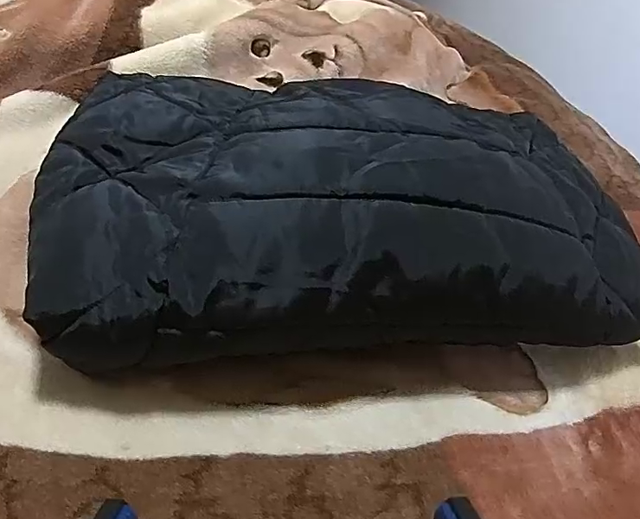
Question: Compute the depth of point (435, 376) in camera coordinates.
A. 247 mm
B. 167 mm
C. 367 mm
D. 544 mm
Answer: C.

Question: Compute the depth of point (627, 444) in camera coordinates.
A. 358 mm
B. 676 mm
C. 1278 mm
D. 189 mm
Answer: A.

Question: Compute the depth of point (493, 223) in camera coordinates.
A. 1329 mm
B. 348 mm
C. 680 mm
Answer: B.

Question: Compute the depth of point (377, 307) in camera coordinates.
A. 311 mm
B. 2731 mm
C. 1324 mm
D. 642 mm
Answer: A.

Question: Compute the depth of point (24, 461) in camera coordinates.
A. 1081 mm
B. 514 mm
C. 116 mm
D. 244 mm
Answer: D.

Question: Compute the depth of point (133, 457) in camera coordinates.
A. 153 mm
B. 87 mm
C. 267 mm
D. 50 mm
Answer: C.

